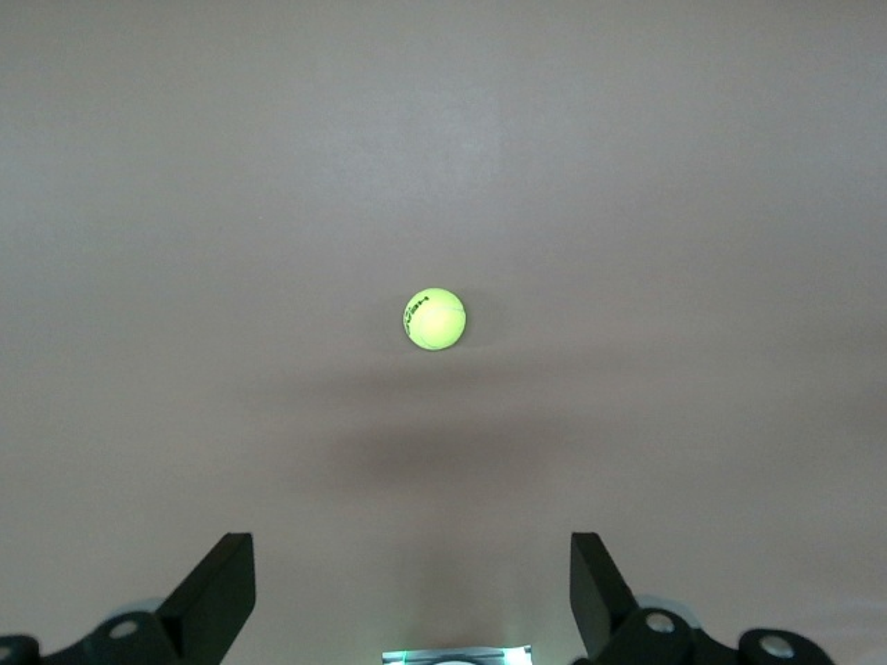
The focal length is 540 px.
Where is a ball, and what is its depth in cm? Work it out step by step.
Location: (435, 312)
Endpoints: (434, 288), (434, 349)
Apparent size = 349 - 288 = 61 px
Actual size ≈ 6.4 cm
Distance = focal length · actual size / apparent size = 540 · 6.4 / 61 = 56.7 cm
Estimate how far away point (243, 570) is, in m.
0.15
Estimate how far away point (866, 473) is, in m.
0.64
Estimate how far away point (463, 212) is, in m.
0.58
